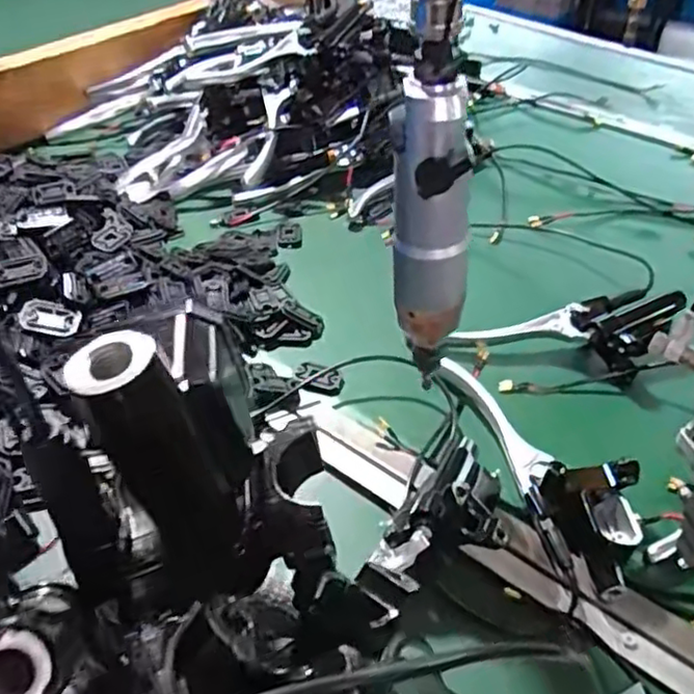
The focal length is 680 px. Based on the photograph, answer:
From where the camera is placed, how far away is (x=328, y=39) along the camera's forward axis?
2.314 feet

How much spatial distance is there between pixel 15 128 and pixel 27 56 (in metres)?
0.078

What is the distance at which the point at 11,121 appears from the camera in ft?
2.456

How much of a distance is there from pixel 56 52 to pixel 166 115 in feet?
0.443

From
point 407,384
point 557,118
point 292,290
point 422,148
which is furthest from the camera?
point 557,118

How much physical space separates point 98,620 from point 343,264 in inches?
19.28

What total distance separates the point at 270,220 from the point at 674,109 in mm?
602

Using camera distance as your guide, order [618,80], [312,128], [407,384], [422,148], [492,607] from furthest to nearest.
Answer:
[618,80], [312,128], [407,384], [492,607], [422,148]

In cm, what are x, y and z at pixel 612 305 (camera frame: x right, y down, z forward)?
(21.1, -3.3, 54.0)

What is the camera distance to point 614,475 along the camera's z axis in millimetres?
422

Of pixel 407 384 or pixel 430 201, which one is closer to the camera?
pixel 430 201

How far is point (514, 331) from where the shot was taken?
1.792ft

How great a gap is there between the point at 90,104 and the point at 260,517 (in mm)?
767

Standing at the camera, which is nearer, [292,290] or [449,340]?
[449,340]

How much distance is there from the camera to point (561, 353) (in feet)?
1.830

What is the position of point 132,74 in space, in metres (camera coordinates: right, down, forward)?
(-0.252, -0.320, 0.799)

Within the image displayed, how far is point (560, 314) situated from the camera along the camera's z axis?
543 millimetres

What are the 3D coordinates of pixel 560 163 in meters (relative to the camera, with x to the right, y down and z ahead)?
(0.245, -0.210, 0.781)

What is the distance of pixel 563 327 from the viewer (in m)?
0.544

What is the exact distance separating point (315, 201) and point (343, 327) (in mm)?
198

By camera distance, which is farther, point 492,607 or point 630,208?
point 630,208

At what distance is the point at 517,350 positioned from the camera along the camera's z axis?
557 millimetres

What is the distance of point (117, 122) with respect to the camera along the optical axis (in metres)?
0.809
